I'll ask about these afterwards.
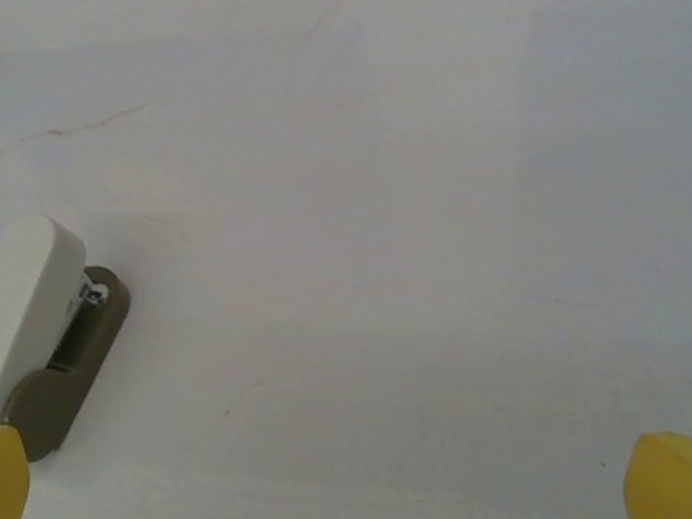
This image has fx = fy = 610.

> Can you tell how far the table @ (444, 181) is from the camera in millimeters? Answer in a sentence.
The table @ (444, 181) sits 209 millimeters from the camera.
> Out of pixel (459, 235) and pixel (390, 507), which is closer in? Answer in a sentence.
Between pixel (459, 235) and pixel (390, 507), the one that comes first in depth is pixel (390, 507).
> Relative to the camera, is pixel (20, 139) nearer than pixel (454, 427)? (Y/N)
N
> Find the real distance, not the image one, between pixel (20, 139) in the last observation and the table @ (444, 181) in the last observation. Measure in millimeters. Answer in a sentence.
Measured in 3D, the distance from pixel (20, 139) in the last observation to the table @ (444, 181) in the last observation is 189 millimeters.
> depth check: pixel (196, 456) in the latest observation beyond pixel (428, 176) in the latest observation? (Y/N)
N
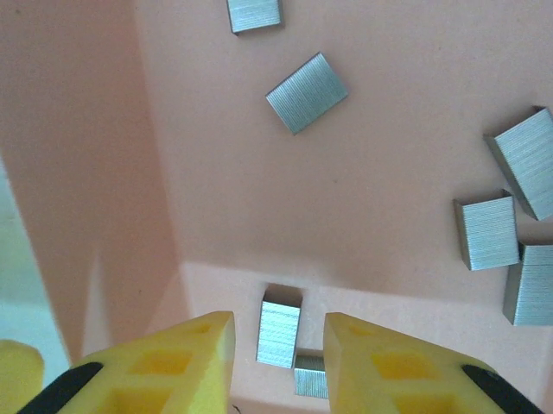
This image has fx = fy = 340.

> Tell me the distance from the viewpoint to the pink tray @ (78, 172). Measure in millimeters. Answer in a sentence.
Seen from the camera, the pink tray @ (78, 172) lies at a depth of 73 millimeters.
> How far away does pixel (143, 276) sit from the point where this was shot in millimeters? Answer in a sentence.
Pixel (143, 276) lies at roughly 95 millimeters from the camera.
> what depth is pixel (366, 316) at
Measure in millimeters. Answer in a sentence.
In camera coordinates, pixel (366, 316) has a depth of 109 millimeters.
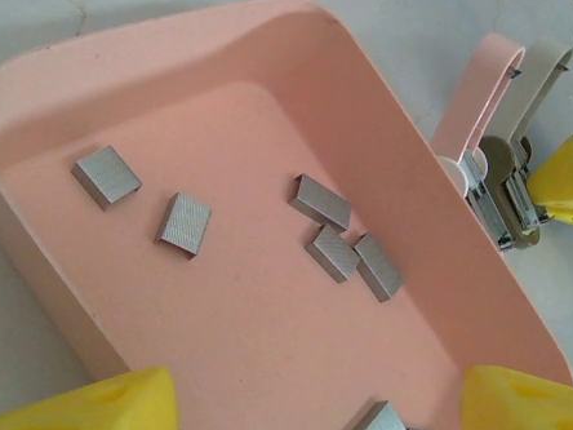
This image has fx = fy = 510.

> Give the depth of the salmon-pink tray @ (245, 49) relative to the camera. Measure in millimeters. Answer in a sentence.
Relative to the camera, the salmon-pink tray @ (245, 49) sits at a depth of 181 millimeters.
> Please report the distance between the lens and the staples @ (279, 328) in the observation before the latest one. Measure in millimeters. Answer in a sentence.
Seen from the camera, the staples @ (279, 328) in the observation before the latest one lies at a depth of 109 millimeters.
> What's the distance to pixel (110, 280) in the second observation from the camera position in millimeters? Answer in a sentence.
The range from the camera to pixel (110, 280) in the second observation is 83 millimeters.
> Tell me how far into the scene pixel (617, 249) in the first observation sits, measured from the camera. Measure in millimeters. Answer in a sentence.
Pixel (617, 249) in the first observation appears at a camera distance of 183 millimeters.
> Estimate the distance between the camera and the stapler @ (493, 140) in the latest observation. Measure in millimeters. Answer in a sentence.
Relative to the camera, the stapler @ (493, 140) in the latest observation sits at a depth of 274 millimeters.
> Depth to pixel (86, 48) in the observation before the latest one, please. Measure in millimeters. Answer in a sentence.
The distance between the lens and pixel (86, 48) in the observation before the latest one is 74 millimeters.
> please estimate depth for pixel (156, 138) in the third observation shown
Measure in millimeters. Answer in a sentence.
Pixel (156, 138) in the third observation shown sits 169 millimeters from the camera.
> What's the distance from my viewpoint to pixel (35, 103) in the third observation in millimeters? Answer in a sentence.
Seen from the camera, pixel (35, 103) in the third observation lies at a depth of 126 millimeters.
